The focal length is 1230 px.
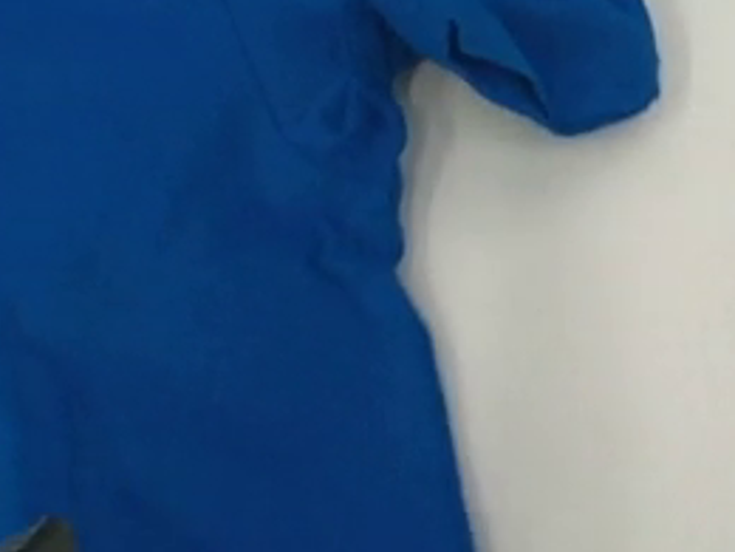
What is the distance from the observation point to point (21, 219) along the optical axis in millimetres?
366

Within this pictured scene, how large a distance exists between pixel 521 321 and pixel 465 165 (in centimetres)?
5.1

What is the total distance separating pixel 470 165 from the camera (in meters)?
0.36

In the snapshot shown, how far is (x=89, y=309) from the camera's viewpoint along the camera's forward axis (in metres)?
0.35

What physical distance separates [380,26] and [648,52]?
0.08 m

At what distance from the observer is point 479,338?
1.097 feet

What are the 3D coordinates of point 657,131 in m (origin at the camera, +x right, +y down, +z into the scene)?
(0.084, -0.041, 0.353)

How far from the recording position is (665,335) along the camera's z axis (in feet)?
1.07

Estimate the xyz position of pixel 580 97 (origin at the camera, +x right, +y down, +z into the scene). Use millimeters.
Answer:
(62, -50, 351)

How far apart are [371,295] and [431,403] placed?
0.04m

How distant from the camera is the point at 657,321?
1.081 ft

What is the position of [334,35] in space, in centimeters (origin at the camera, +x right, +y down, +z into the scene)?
(-0.9, -7.1, 37.7)

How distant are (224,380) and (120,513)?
0.04 metres

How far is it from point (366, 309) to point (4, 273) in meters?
0.10

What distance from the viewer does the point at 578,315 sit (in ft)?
1.09

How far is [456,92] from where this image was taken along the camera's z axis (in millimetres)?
366

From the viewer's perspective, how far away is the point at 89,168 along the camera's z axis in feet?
1.22
